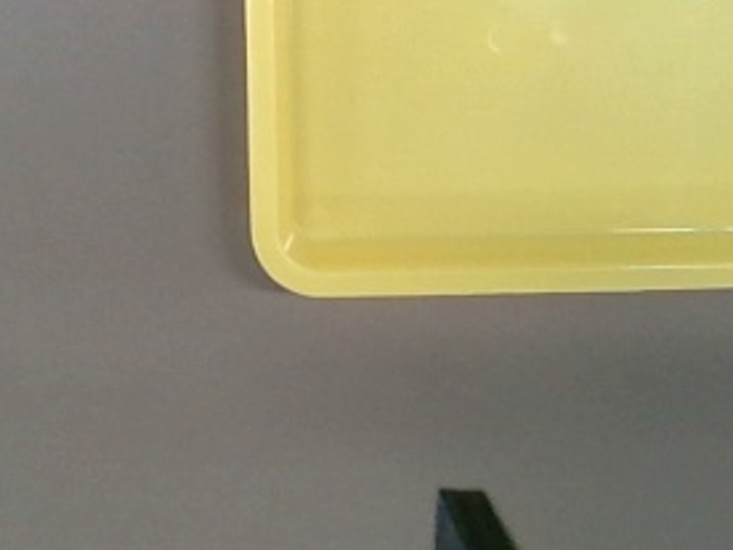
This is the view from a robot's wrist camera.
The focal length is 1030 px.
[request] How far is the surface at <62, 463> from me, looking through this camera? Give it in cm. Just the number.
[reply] 58.7
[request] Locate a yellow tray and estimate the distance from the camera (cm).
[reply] <577, 27>, 55.9 cm
